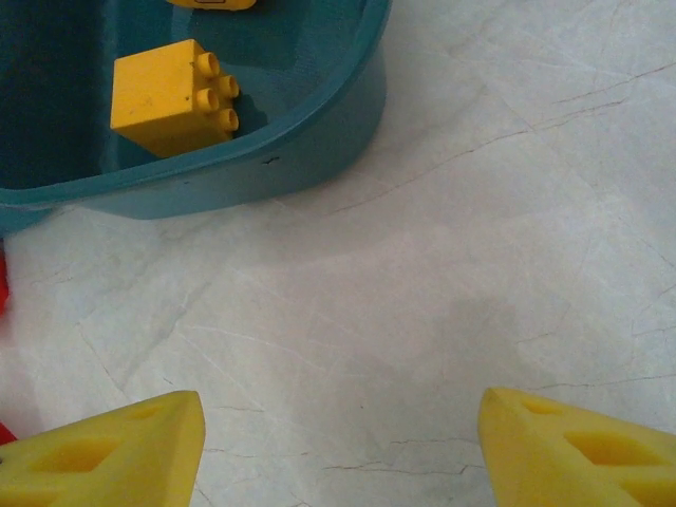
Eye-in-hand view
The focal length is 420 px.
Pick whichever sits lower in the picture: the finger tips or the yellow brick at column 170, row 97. The finger tips
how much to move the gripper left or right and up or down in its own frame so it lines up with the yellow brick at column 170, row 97 Left by 6.5 centimetres; up by 5.7 centimetres
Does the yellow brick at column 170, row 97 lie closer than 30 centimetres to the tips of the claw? Yes
